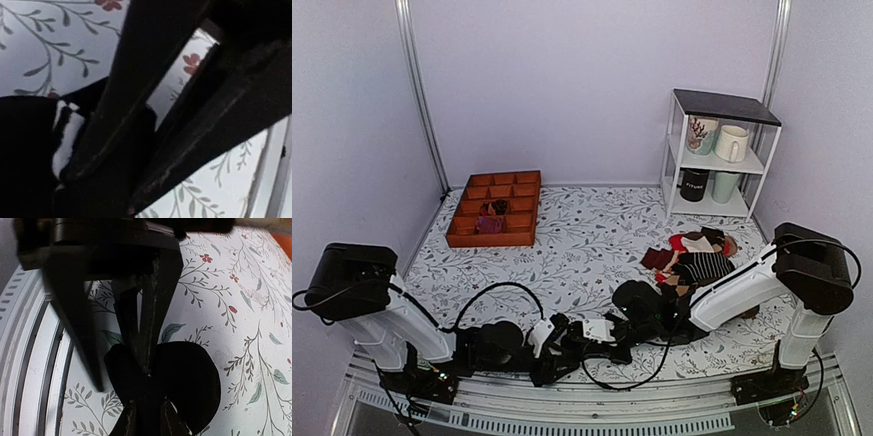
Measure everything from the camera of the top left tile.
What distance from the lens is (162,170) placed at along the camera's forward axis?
0.304 feet

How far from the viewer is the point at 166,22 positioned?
7.6 centimetres

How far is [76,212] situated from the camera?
0.097 metres

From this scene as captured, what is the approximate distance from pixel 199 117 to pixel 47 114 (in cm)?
6.0

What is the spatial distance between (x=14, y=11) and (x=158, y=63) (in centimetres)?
10.3

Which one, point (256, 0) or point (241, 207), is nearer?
point (256, 0)

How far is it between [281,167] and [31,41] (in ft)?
0.490

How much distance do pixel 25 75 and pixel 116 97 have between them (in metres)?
0.067

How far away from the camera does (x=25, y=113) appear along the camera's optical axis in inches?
4.53

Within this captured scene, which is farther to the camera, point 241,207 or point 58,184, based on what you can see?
point 241,207

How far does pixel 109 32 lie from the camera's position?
165 mm

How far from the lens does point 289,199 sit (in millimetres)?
159

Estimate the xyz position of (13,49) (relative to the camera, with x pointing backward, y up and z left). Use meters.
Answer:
(-0.136, 0.028, 0.061)

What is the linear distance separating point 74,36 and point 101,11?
0.027 meters

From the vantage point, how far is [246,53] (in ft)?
0.274

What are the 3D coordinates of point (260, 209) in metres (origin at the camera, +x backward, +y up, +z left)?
(-0.149, -0.050, -0.058)

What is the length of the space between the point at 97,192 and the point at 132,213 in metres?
0.014

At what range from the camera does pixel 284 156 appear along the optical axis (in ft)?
0.573

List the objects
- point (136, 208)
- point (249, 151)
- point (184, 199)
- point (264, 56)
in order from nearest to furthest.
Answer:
point (264, 56)
point (136, 208)
point (184, 199)
point (249, 151)

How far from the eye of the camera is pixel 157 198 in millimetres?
97

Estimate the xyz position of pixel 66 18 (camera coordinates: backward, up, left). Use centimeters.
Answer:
(-15.8, 4.7, 4.1)

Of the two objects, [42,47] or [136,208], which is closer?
[136,208]

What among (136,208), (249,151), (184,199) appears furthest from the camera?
(249,151)
